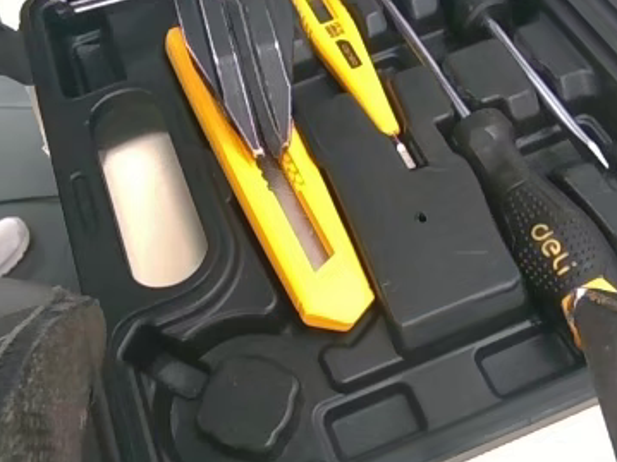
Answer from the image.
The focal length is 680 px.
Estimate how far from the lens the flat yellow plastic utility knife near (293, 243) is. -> That's 8.1 inches.
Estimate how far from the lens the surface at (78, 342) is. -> That's 3.5 inches.
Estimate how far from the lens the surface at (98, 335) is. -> That's 4.0 inches.
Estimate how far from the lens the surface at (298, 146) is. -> That's 8.7 inches.
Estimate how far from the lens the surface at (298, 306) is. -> That's 7.8 inches.
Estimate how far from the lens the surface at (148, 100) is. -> That's 9.6 inches.
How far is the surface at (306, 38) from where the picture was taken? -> It's roughly 10.0 inches from the lens.
